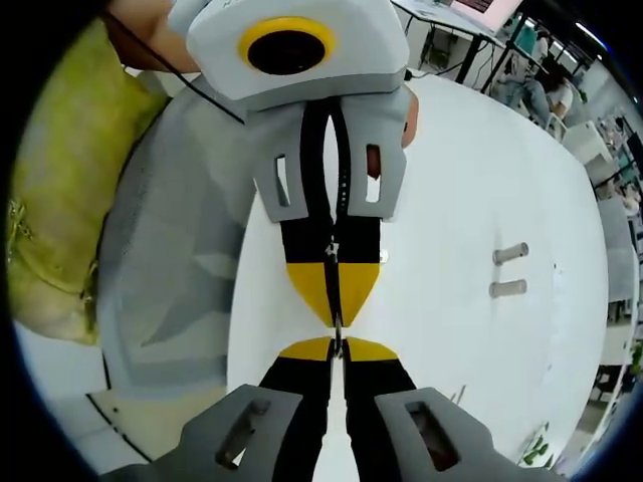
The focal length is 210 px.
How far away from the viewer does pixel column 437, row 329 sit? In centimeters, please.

23.9 centimeters.

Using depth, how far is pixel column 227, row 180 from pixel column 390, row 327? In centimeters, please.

About 30.1 centimeters, straight-line.

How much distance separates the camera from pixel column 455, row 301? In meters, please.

Approximately 0.248 meters.

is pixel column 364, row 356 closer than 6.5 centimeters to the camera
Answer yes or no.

no

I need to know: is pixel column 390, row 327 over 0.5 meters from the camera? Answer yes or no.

no

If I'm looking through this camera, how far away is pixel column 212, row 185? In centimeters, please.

25.1 centimeters.

